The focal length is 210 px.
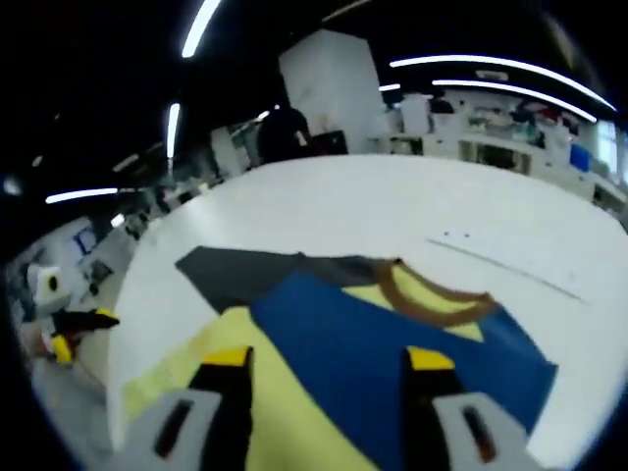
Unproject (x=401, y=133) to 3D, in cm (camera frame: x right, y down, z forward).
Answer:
(90.0, -134.9, 195.1)

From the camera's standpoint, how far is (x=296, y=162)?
4.216 feet

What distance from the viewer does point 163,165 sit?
137.62 inches

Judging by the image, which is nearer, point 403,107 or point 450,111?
point 403,107

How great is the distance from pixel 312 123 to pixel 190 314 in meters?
2.96

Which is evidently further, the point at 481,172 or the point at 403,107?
the point at 403,107

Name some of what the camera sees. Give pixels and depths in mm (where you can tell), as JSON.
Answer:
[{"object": "brown collar", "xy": [432, 292], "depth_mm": 188}, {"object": "blue band", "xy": [392, 353]}]

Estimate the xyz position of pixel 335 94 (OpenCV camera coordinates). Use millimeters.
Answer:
(154, -2028, 2084)

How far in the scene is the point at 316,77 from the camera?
2046 millimetres

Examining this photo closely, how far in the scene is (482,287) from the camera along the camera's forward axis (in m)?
0.18

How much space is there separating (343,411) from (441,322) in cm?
11.4

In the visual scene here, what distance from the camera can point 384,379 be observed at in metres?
0.13

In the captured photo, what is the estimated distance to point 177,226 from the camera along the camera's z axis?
727mm

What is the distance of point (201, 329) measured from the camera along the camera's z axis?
219 millimetres

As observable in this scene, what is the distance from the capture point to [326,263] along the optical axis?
27.7 cm

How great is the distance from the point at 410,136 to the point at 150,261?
2.45 m

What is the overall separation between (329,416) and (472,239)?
0.29 m

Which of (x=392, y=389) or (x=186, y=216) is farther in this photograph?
(x=186, y=216)
